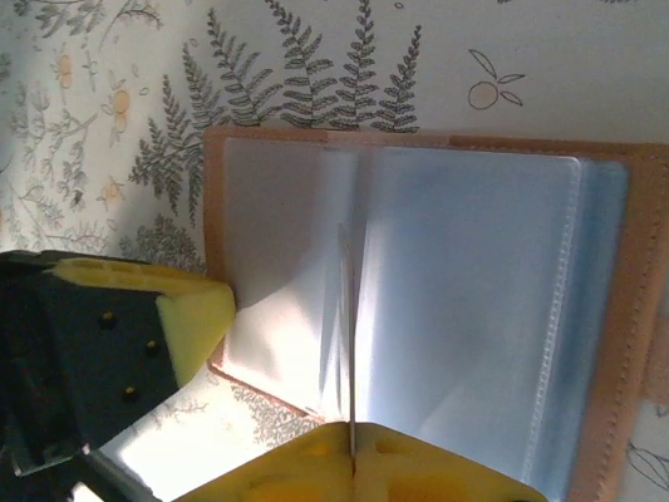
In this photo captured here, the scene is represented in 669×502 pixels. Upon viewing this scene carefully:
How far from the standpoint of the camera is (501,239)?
0.425 feet

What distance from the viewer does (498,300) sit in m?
0.130

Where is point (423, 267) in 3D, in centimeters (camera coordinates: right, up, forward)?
(2.6, -0.5, 14.5)

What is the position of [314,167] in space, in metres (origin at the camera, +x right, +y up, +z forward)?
(-0.007, 0.029, 0.169)

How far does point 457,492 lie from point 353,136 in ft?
0.395

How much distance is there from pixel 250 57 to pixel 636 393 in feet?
0.555

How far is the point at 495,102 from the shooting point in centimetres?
13.7

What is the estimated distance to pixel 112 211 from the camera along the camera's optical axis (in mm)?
253

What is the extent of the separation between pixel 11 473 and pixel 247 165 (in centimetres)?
24.9

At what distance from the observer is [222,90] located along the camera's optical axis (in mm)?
200

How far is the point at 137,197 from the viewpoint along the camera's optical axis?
240 mm

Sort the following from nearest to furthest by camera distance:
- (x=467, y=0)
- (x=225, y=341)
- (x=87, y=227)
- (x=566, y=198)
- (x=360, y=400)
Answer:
(x=566, y=198), (x=467, y=0), (x=360, y=400), (x=225, y=341), (x=87, y=227)

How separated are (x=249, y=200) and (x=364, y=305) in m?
0.064

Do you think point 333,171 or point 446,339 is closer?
point 446,339

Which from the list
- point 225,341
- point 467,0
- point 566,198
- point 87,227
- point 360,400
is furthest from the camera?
point 87,227

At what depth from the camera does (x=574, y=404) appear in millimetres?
122

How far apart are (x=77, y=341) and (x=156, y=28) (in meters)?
0.145

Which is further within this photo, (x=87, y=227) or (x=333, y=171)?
(x=87, y=227)

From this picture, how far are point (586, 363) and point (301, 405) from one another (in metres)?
0.104

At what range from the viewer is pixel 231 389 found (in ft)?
0.690

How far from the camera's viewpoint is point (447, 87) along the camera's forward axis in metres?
0.145

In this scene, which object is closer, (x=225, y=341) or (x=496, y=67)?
(x=496, y=67)

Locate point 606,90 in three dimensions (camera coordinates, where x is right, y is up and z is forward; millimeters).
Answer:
(68, 40, 121)
